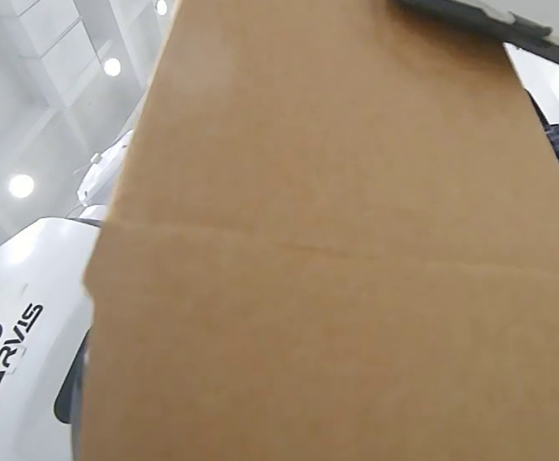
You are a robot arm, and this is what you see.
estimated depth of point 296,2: 0.09 metres
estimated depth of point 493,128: 0.08 metres
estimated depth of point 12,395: 0.30 metres
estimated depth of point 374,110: 0.07 metres
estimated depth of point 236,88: 0.07 metres
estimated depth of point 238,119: 0.07 metres
